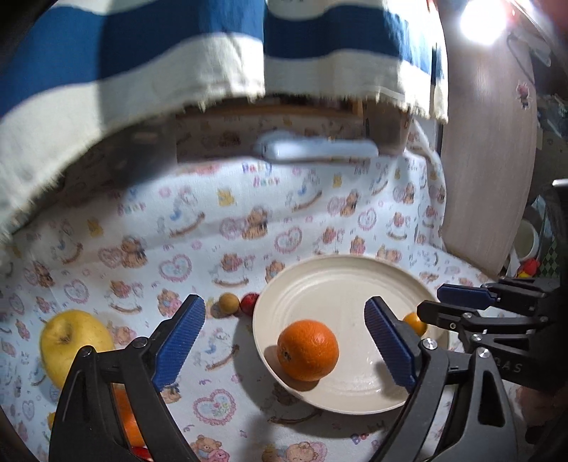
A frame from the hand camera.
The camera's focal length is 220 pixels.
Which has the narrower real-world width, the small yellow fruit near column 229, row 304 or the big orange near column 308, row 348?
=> The small yellow fruit.
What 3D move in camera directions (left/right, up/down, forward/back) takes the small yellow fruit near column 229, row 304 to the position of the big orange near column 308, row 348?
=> 2.9 inches right, 0.3 inches down and 3.1 inches back.
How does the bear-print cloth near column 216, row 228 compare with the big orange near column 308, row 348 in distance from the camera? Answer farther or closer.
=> Farther.
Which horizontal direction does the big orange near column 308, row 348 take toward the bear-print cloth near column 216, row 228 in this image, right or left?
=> Left.
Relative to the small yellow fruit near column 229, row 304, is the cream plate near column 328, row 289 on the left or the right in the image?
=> Right.
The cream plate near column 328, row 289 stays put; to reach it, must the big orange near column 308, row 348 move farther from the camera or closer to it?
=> Farther.
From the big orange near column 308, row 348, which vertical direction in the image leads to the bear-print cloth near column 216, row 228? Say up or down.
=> Up.
